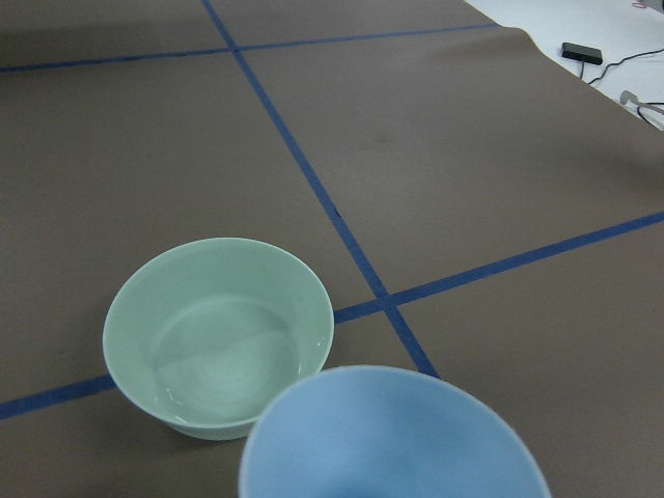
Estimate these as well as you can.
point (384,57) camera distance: 59.8 cm
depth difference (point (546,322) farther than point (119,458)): 8.7 cm
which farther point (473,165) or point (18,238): Point (473,165)
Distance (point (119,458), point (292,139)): 30.8 cm
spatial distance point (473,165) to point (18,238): 38.5 cm
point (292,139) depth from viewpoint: 45.9 cm
